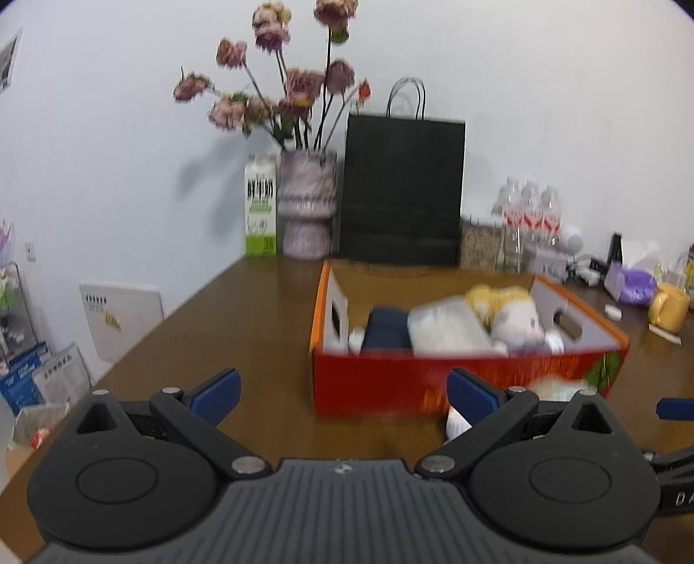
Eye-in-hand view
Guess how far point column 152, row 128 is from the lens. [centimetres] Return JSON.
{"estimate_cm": 74.9}
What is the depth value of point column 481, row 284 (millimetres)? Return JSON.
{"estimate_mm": 458}
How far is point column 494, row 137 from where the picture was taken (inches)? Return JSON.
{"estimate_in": 27.3}
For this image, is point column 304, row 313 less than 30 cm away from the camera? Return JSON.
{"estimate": false}
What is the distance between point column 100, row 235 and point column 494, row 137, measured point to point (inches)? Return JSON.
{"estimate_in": 49.5}
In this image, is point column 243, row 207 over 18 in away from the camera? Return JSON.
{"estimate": true}
